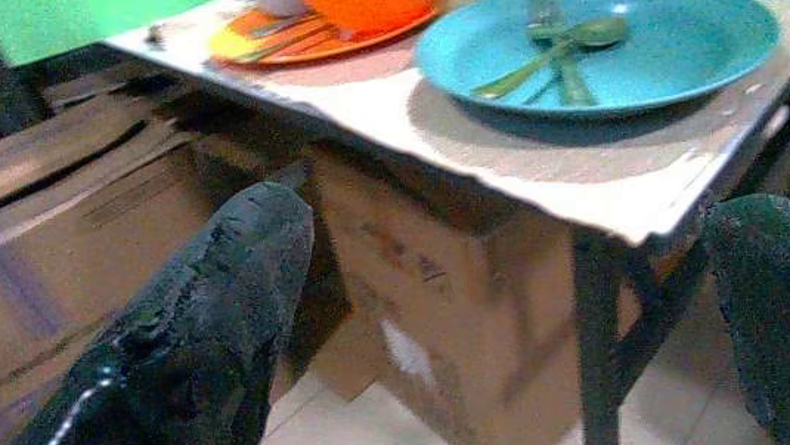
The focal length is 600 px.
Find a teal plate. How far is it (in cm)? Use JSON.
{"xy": [697, 36], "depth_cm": 38.4}
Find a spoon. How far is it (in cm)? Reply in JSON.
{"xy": [598, 33], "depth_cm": 41.8}
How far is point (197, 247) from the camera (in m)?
0.074
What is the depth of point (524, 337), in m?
0.694
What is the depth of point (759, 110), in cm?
33.5
